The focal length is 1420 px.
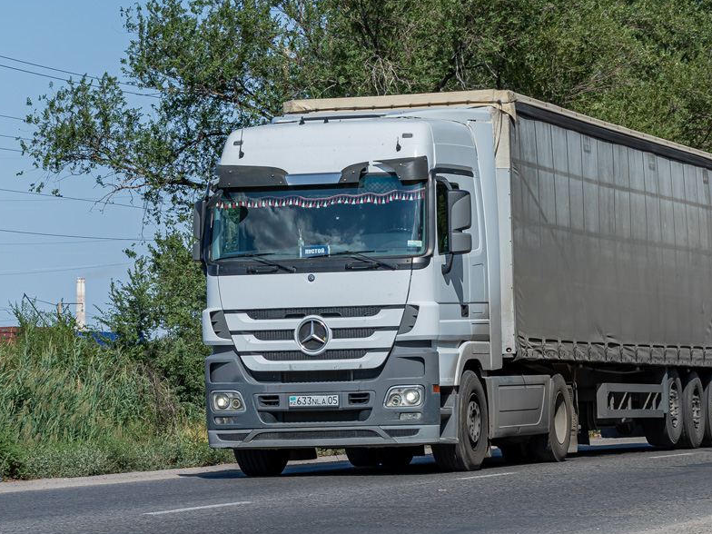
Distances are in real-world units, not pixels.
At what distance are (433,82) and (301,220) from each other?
1523cm

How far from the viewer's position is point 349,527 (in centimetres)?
1039

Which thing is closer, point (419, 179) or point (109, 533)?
point (109, 533)

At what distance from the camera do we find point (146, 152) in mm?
31733

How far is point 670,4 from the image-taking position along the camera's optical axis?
132ft

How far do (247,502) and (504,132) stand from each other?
5.90 meters

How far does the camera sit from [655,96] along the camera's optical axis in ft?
109

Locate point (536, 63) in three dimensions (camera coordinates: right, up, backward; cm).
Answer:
(383, 433, -2990)

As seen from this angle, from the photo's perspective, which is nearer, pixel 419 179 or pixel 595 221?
pixel 419 179

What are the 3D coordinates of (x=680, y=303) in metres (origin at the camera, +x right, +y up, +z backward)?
(4.89, -0.55, -21.17)

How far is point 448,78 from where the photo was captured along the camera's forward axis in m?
31.1

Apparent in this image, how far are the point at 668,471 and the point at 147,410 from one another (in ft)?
36.1

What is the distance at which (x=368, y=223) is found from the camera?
15062mm

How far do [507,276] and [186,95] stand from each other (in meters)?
17.3

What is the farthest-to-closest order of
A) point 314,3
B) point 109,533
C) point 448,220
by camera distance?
point 314,3 > point 448,220 > point 109,533

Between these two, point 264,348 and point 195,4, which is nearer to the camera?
point 264,348

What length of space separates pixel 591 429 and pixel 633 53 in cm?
1373

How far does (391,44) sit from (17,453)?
1467 centimetres

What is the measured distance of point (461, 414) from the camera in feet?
50.4

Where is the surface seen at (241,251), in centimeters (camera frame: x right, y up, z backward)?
(-125, 17, -1546)

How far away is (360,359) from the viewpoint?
1500 cm

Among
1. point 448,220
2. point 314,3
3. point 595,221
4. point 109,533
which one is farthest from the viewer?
point 314,3

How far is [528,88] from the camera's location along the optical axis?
30655 mm
